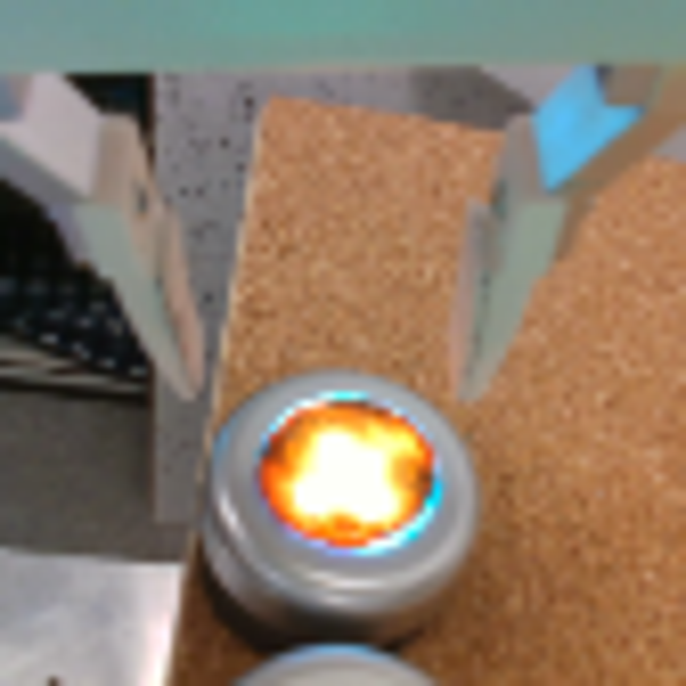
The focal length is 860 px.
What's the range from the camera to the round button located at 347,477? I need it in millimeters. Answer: 201 mm
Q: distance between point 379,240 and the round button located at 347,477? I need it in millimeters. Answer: 139 mm
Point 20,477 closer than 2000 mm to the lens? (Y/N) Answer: Y
